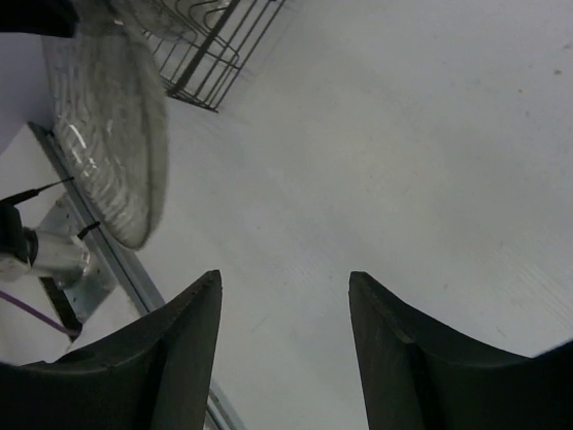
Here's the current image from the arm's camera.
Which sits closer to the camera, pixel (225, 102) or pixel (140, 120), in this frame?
pixel (140, 120)
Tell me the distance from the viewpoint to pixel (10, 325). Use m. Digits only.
0.640
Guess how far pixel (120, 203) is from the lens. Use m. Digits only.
0.245
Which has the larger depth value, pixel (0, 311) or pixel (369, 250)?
pixel (0, 311)
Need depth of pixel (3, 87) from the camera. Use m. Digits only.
0.663
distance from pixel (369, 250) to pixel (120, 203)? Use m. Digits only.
0.263
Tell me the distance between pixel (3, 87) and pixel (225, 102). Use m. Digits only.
0.402
